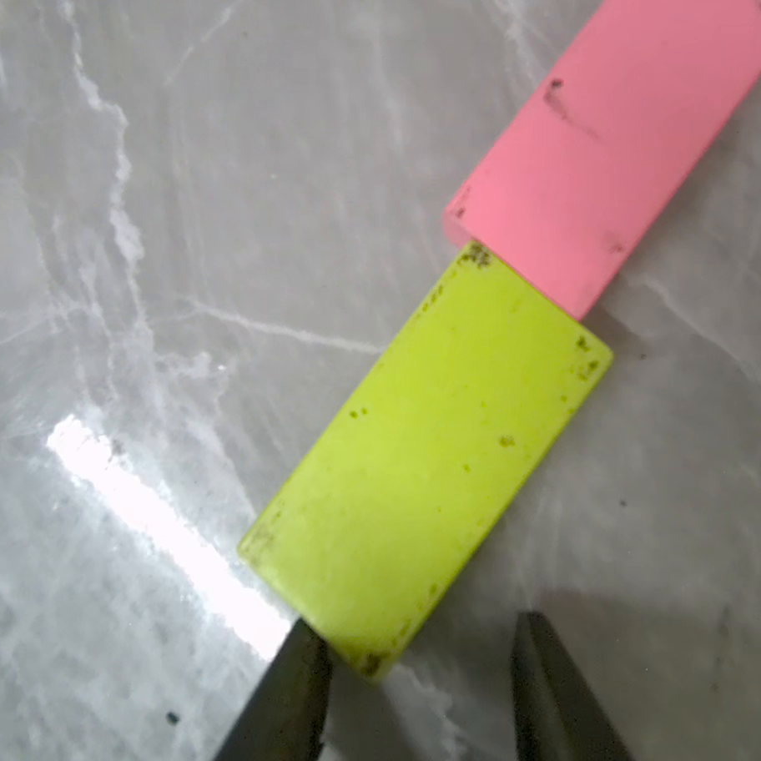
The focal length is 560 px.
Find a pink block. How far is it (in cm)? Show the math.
Pixel: (574, 183)
Edge pixels: (547, 76), (685, 177)
Size in pixels = sqrt((685 - 547)^2 + (177 - 76)^2) = 171 px
Physical size ≈ 2.8 cm
Depth = focal length * physical size / size in pixels = 560 * 2.8 / 171 = 9.2 cm
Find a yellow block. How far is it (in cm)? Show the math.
Pixel: (424, 457)
Edge pixels: (305, 618), (543, 297)
Size in pixels = sqrt((543 - 305)^2 + (618 - 297)^2) = 400 px
Physical size ≈ 6.0 cm
Depth = focal length * physical size / size in pixels = 560 * 6.0 / 400 = 8.4 cm
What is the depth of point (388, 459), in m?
0.089
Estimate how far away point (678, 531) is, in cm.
10.0
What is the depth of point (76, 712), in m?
0.102
